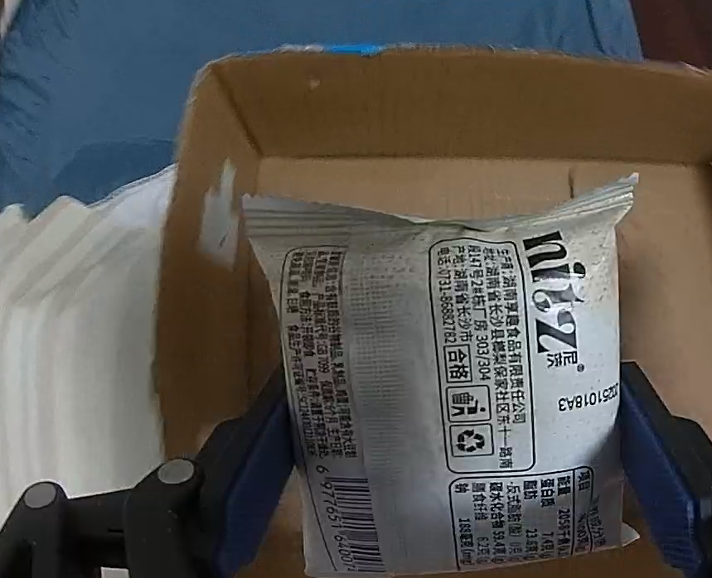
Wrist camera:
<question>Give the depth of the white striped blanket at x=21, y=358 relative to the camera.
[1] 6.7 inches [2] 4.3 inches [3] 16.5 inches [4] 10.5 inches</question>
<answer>4</answer>
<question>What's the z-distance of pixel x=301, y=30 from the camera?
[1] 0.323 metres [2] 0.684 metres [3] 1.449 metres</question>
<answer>2</answer>
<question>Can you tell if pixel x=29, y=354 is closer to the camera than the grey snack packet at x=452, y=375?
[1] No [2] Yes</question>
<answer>1</answer>
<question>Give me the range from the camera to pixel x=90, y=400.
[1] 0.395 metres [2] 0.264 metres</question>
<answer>2</answer>
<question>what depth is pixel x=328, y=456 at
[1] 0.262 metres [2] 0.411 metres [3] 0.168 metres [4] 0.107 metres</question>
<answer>4</answer>
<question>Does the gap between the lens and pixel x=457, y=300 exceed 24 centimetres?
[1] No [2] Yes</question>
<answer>1</answer>
